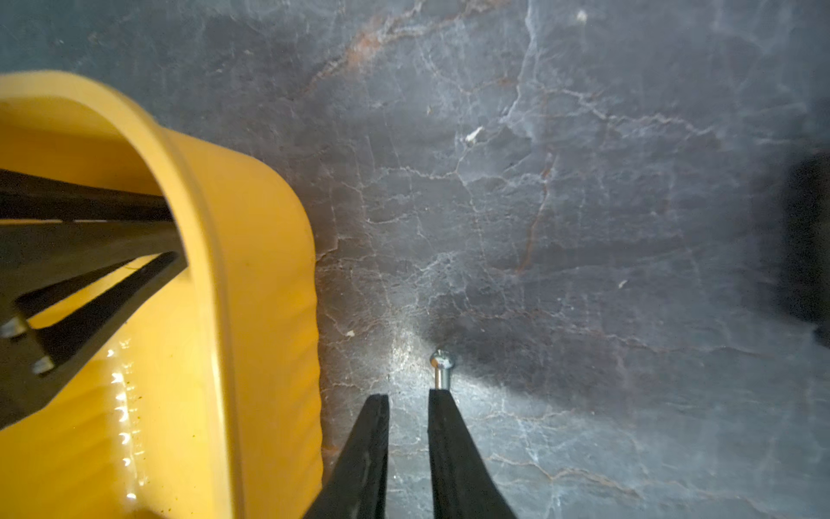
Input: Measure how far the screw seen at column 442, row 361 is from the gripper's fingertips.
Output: ~0.035 metres.
